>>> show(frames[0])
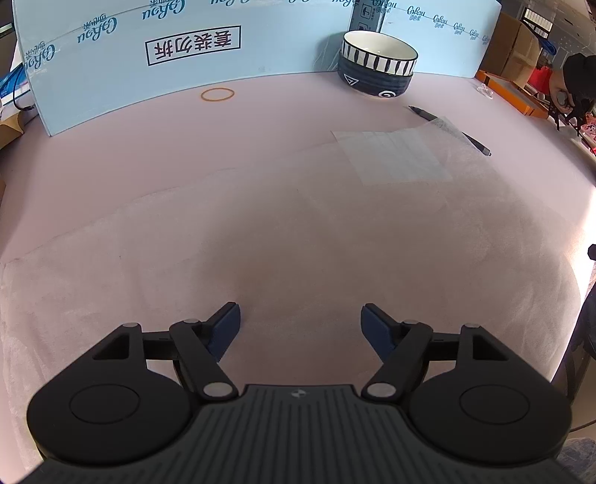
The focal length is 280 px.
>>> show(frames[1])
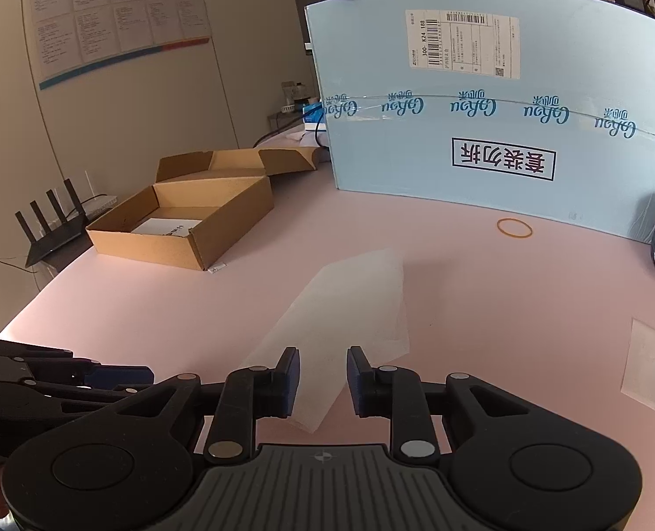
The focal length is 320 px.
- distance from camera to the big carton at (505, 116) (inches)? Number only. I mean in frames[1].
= 11.8
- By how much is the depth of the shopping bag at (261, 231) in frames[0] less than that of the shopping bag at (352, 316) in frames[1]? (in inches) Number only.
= 1.3
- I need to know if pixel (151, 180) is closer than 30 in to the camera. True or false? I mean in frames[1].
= false
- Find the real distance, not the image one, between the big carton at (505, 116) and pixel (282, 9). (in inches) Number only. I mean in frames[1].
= 110.5
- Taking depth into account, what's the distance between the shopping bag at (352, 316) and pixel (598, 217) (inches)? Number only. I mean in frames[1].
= 13.0
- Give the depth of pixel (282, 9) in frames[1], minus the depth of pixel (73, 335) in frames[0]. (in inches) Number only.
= 79.2
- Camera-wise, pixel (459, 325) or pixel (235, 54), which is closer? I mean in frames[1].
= pixel (459, 325)
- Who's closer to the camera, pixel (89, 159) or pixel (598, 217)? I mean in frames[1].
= pixel (598, 217)
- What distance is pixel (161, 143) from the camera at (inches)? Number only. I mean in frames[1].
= 61.4
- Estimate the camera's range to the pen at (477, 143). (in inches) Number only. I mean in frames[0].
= 12.7
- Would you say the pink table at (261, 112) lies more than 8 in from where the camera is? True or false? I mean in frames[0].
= true
